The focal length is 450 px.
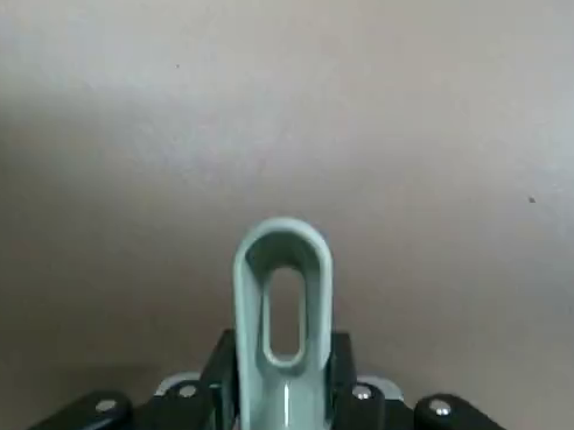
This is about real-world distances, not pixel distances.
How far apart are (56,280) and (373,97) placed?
0.21m

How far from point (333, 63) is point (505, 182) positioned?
0.13 metres

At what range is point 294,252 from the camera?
0.486 feet

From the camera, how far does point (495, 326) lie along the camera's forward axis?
0.810 feet

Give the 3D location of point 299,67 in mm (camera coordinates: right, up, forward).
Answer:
(8, 94, 287)

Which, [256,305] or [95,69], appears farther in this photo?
[95,69]

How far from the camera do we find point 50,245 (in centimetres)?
26.5

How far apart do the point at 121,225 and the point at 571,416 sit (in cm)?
27.0

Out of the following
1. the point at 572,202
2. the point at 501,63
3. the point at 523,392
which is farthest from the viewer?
the point at 501,63

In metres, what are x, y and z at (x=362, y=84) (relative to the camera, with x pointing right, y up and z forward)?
(0.048, 0.083, 0.283)

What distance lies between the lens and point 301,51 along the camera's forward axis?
0.29 metres

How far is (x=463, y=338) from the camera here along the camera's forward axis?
246 mm

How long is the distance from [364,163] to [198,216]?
0.10 m

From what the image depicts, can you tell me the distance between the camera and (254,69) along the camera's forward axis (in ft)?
0.94

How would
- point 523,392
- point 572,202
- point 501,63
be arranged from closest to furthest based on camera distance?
point 523,392 → point 572,202 → point 501,63

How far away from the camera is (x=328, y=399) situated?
13.9cm

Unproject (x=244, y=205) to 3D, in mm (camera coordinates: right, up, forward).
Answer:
(-25, 6, 267)

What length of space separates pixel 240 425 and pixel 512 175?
21.5 cm

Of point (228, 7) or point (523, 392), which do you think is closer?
point (523, 392)

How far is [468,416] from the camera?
9.7 cm

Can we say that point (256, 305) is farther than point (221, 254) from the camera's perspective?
No

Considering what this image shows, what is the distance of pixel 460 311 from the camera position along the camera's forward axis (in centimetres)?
24.9

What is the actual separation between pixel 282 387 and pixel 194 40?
0.23 m
